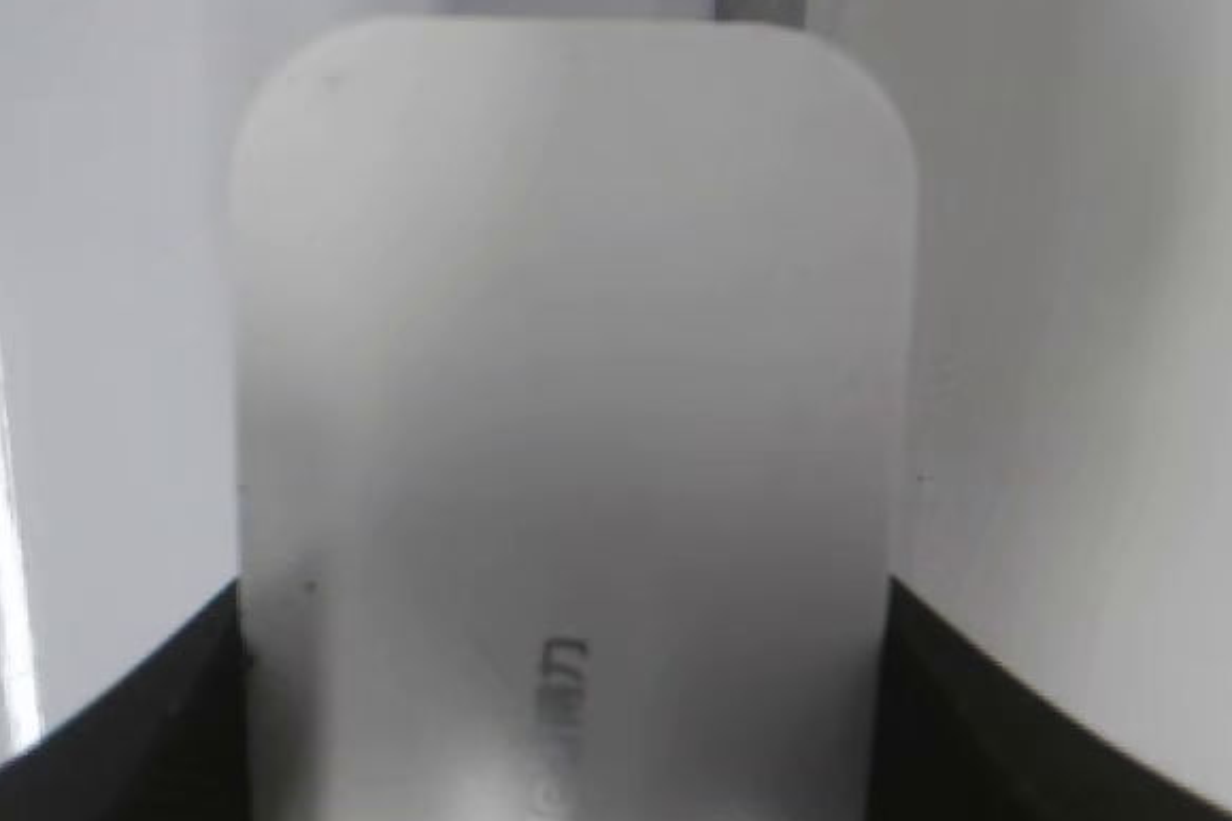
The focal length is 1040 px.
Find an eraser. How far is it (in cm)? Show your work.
Location: (560, 407)
Endpoints: (243, 489), (890, 489)
Size in the image = 890 - 243 = 647 px
Physical size ≈ 6.0 cm
Depth = focal length × physical size / size in the image = 1040 × 6.0 / 647 = 9.6 cm
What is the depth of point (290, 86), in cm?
9.3
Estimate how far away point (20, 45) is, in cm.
17.0
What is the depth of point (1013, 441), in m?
0.178
